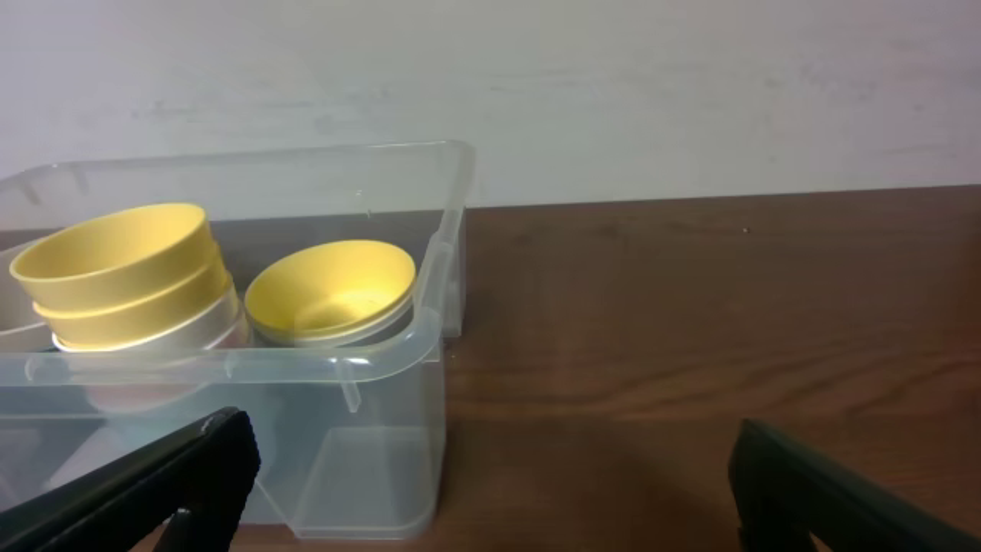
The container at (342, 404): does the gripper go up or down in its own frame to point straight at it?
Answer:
down
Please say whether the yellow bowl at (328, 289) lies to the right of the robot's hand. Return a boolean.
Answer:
False
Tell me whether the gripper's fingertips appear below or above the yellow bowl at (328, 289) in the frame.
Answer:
Below
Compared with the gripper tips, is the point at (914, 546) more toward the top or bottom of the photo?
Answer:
Bottom
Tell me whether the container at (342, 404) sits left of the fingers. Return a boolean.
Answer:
True
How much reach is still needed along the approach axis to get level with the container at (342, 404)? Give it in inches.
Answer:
3.2
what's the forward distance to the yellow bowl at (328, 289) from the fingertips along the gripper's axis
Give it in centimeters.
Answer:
28.4
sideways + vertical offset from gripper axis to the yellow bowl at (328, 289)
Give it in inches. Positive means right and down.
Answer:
-5.0, 4.1
